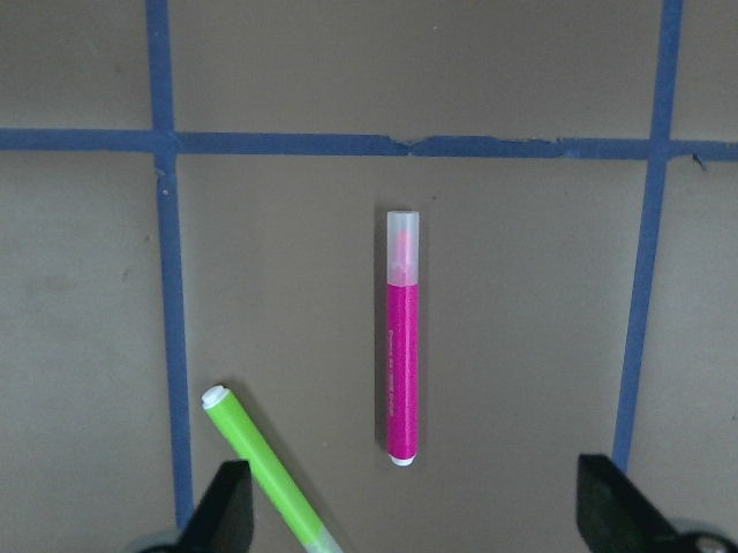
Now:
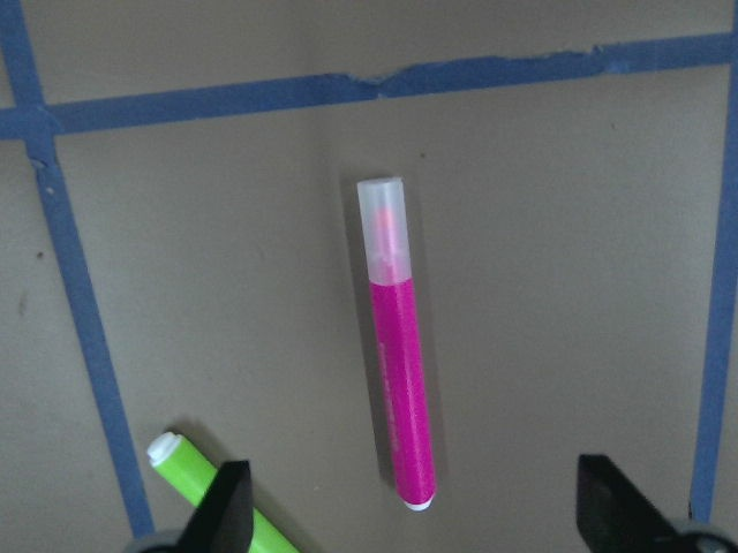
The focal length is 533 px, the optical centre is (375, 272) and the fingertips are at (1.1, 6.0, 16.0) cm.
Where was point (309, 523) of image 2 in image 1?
[316, 473]
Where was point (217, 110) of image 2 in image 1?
[295, 150]
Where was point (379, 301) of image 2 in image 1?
[393, 297]
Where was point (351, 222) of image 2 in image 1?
[378, 238]
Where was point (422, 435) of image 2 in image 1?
[411, 405]
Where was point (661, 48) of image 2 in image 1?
[601, 145]
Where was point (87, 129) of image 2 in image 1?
[201, 152]
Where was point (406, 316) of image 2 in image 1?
[410, 311]
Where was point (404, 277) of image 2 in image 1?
[412, 282]
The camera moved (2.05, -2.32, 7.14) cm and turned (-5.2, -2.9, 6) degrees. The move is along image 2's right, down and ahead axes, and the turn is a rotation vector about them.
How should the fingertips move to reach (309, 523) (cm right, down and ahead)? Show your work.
Same point in image 1: (316, 473)
Lens distortion: small
Without the rotation = (316, 473) rotated by (5.2, 2.9, -6) degrees = (363, 422)
Disparity in y = 422 - 523 = -101 px
Pixels from centre = 422 - 272 = 150 px
Depth = (focal length * move down - pixels from centre * move ahead) / disparity = (533 * (-2.32) - 150 * 7.14) / (-101) = (-1236.56 - 1071) / (-101) = -2307.56 / (-101) = 22.8 cm
Right of the camera = (x - centre x) * depth / focal length = (309 - 375) * 22.8 / 533 = -2.8 cm
Down from the camera = (y - centre y) * depth / focal length = (523 - 272) * 22.8 / 533 = 10.7 cm
Offset = (right, down, depth) - fingertips = (-2.8, 10.7, 22.8) - (1.1, 6.0, 16.0) = (-3.9, 4.7, 6.8) cm
Between the fingers? no
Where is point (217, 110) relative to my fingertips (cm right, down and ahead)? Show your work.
Same point in image 1: (295, 150)
Lens distortion: small
Without the rotation = (295, 150) rotated by (5.2, 2.9, -6) degrees = (306, 107)
Disparity in x = 306 - 217 = 89 px
Pixels from centre = 306 - 375 = -69 px
Depth = (focal length * move right - pixels from centre * move ahead) / disparity = (533 * 2.05 - (-69) * 7.14) / 89 = (1092.65 - (-492.66)) / 89 = 1585.31 / 89 = 17.8 cm
Right of the camera = (x - centre x) * depth / focal length = (217 - 375) * 17.8 / 533 = -5.3 cm
Down from the camera = (y - centre y) * depth / focal length = (110 - 272) * 17.8 / 533 = -5.4 cm
Offset = (right, down, depth) - fingertips = (-5.3, -5.4, 17.8) - (1.1, 6.0, 16.0) = (-6.4, -11.4, 1.8) cm
Between the fingers? no
